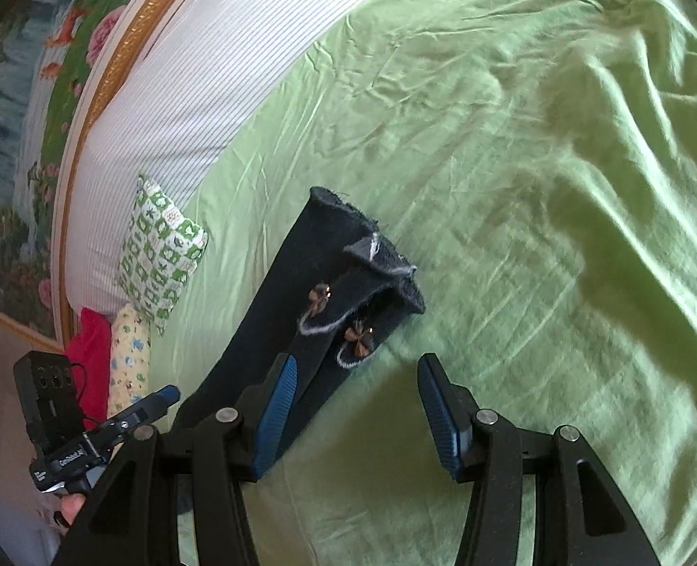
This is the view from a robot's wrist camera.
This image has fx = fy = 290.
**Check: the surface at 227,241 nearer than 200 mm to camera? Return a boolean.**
False

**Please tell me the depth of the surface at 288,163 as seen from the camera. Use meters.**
0.344 m.

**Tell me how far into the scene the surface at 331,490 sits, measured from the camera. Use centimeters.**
13.6 cm.

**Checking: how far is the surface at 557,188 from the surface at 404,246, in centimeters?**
8.3 cm.

